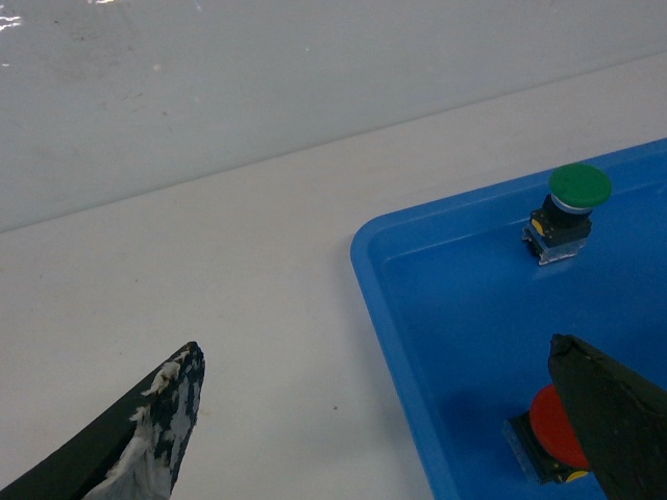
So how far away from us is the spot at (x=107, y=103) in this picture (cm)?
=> Roughly 39.3 cm
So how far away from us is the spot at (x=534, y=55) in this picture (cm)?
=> Roughly 47.0 cm
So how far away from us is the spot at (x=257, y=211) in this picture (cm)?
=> Roughly 40.2 cm
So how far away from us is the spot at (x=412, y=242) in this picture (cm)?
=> Roughly 34.4 cm
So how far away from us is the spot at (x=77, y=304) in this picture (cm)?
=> Roughly 36.0 cm
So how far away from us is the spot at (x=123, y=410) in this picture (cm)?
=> Roughly 7.3 cm
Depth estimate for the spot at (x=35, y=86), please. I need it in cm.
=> Roughly 37.1 cm
